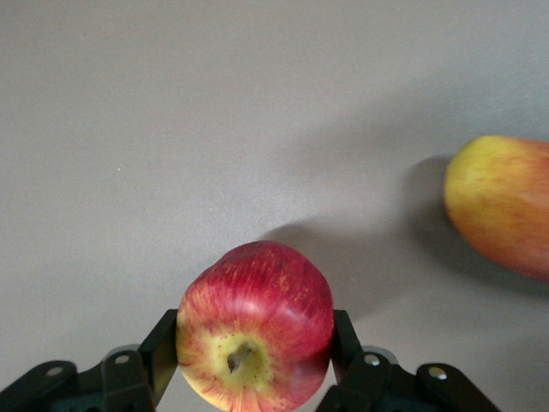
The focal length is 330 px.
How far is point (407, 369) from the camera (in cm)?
20.1
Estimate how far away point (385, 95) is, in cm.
19.3
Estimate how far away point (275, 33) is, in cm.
20.3
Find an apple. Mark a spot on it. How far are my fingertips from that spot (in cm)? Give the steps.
Where the fingertips would meet: at (256, 335), depth ≈ 16.4 cm
Apple: at (254, 332), depth ≈ 12.2 cm
Ahead = object depth - fingertip depth = 12.2 - 16.4 = -4.2 cm
Right of the fingertips ≈ 0.2 cm
Down from the fingertips ≈ -1.7 cm
Distance = sqrt(ahead^2 + right^2 + down^2) = sqrt((-4.2)^2 + 0.2^2 + (-1.7)^2) = 4.5 cm
